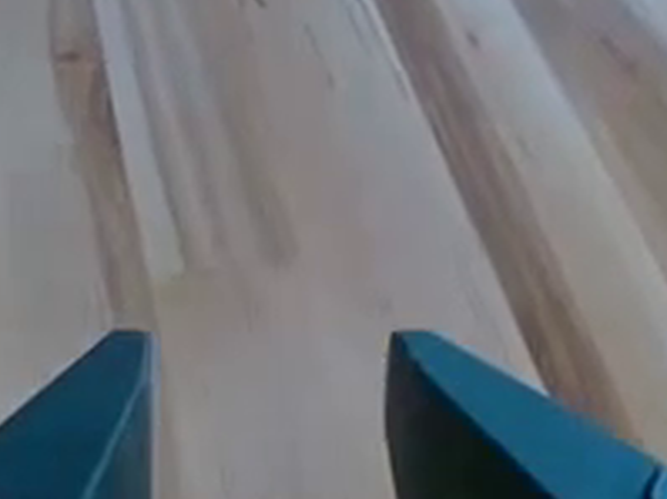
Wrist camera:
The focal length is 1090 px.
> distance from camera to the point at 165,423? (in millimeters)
Around 251 millimeters.
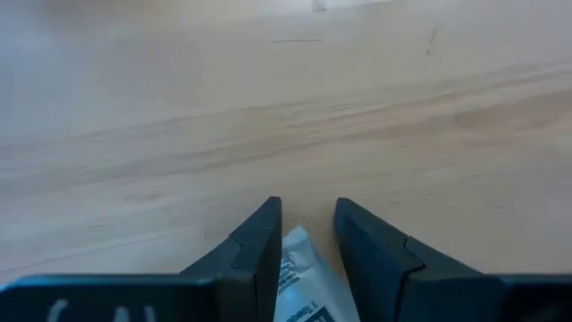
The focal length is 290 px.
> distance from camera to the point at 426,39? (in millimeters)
Around 113 millimeters.
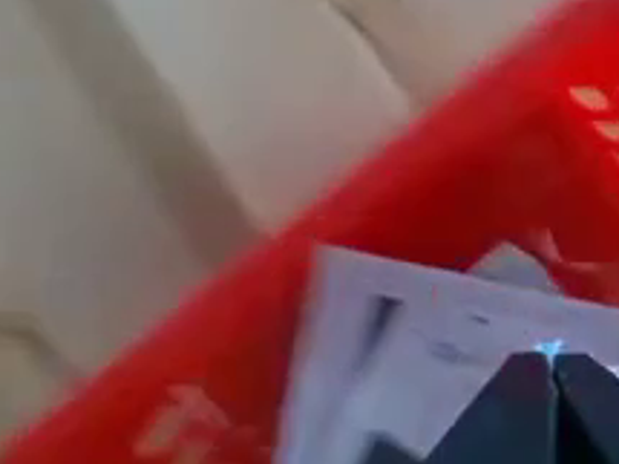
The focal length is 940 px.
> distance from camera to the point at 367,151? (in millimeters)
Around 171 millimeters.
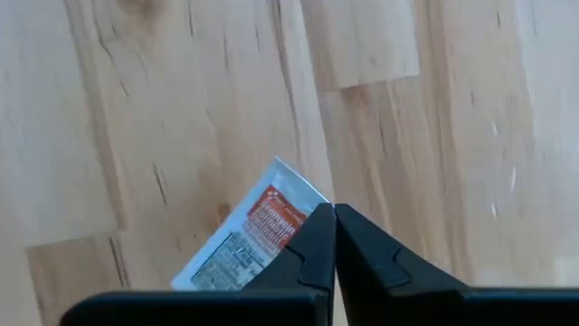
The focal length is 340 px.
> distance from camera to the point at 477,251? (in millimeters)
Around 143 millimeters.
